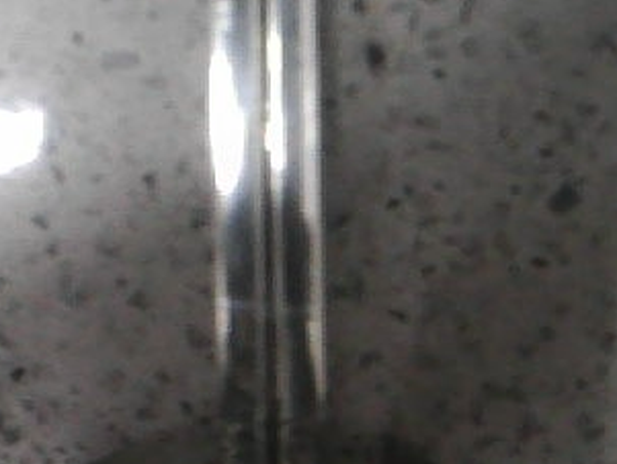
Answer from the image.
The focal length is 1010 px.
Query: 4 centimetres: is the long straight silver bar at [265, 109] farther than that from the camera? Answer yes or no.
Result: yes
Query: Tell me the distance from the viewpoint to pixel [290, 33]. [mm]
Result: 106 millimetres
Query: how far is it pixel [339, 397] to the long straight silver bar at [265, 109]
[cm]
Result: 3.6 centimetres
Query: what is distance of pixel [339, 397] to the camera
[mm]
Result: 120 millimetres
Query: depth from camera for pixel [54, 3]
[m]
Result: 0.102 metres
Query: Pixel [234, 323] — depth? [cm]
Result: 11.5 centimetres
